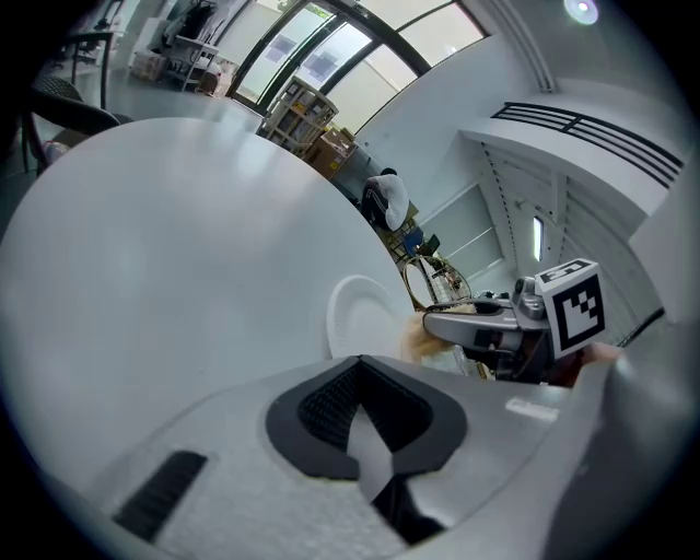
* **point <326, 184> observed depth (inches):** 13.0
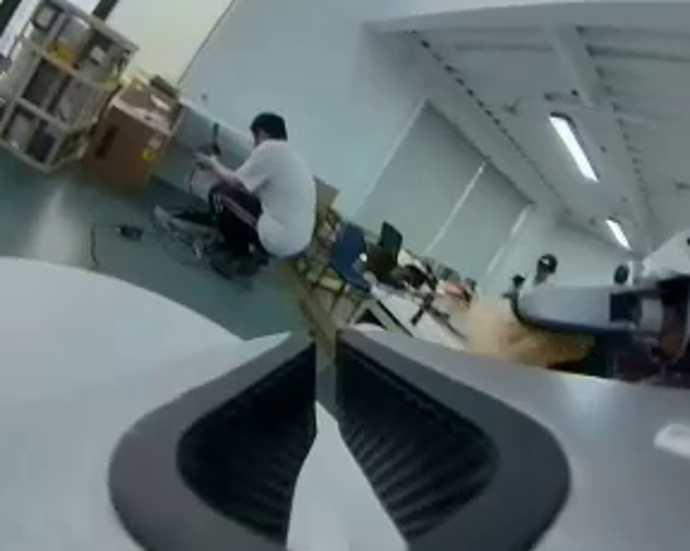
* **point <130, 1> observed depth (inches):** 90.6
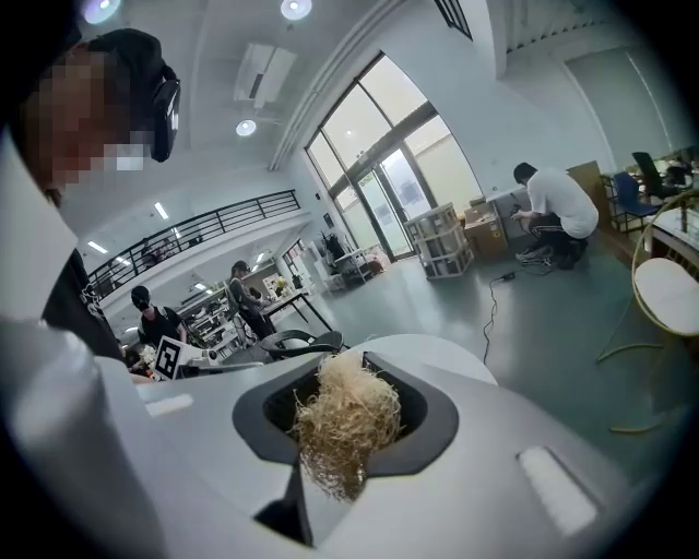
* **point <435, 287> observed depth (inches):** 79.8
